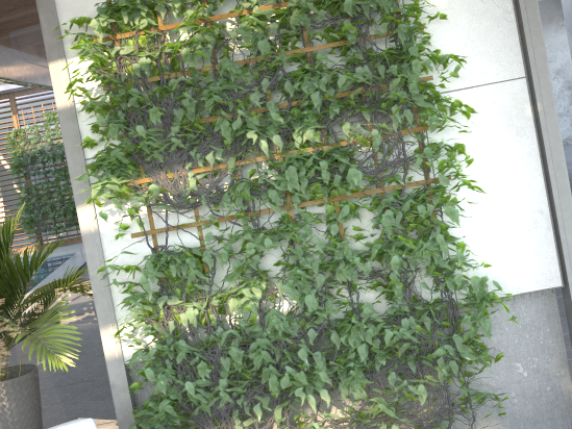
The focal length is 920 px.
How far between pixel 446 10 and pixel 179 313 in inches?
69.3

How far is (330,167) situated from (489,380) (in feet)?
4.08

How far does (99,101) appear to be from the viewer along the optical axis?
3.83m

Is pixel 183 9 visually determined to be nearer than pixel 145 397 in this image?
Yes

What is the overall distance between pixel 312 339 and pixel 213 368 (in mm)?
446

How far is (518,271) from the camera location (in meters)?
4.22

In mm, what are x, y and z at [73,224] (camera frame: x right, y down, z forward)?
(-957, 46, 4109)

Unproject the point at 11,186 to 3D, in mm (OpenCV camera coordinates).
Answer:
(-1233, -122, 4078)

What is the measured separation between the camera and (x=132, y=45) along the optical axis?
150 inches

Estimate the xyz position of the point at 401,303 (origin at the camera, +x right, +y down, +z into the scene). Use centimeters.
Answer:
(49, 38, 404)

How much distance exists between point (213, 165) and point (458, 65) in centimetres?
111

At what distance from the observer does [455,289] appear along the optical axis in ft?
13.0

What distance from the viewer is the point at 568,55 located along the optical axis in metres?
4.15

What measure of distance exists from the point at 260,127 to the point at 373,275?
2.79ft

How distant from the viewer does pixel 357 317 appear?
13.2 ft

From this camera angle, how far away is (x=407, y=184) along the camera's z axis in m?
4.00

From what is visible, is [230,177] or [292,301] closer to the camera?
[230,177]

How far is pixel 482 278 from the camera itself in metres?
4.00

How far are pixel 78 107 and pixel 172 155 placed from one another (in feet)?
1.64

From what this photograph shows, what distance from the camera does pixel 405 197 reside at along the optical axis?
4.00 metres
